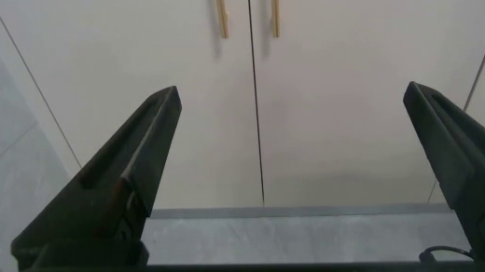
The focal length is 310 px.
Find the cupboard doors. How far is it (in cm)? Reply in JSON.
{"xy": [348, 30], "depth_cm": 46.8}
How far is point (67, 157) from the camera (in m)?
0.614
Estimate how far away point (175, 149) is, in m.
0.605
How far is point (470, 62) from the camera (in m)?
0.502
